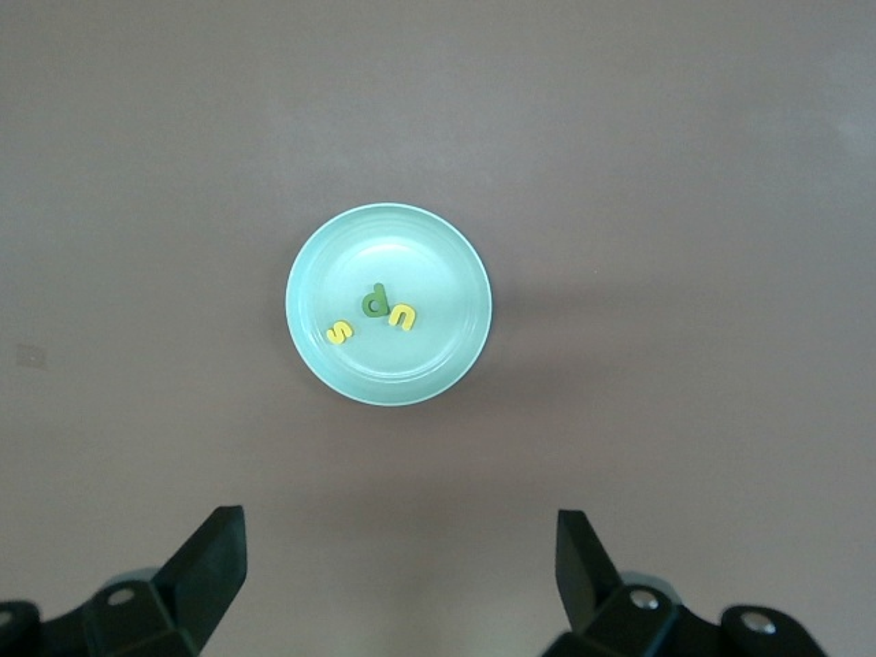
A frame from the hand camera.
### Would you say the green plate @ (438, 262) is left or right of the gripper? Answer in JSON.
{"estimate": "right"}

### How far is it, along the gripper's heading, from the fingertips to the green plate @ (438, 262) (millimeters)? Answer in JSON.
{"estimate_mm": 373}

